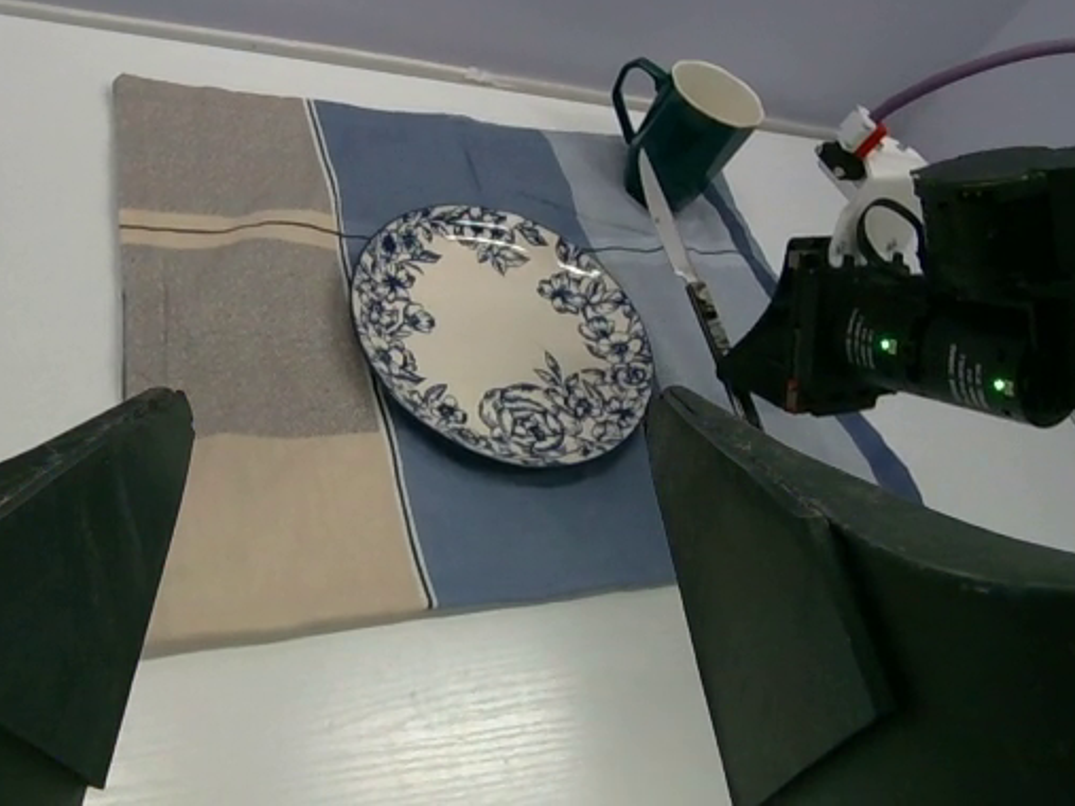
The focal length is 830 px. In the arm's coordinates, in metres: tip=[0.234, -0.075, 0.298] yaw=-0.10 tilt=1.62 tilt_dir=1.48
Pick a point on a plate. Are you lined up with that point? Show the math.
Plate: at (503, 334)
Going straight down, the gripper lands at: (224, 773)
Error right in the image ≈ 0.139 m
Error up in the image ≈ 0.276 m
Image right, in the arm's axes = (cos(yaw), sin(yaw)) = (cos(-0.10), sin(-0.10)) = (0.995, -0.100)
Image up, in the arm's axes = (-sin(yaw), cos(yaw)) = (0.100, 0.995)
Move = error right × image right + error up × image up = 0.139 × (0.995, -0.100) + 0.276 × (0.100, 0.995) = (0.166, 0.261) m
New position = tip + move = (0.234, -0.075) + (0.166, 0.261) = (0.400, 0.186) m
Length of the move = √(0.166² + 0.261²) = 0.309 m
Lined up (within 0.02 m)? 0.309 ≥ 0.02, so no
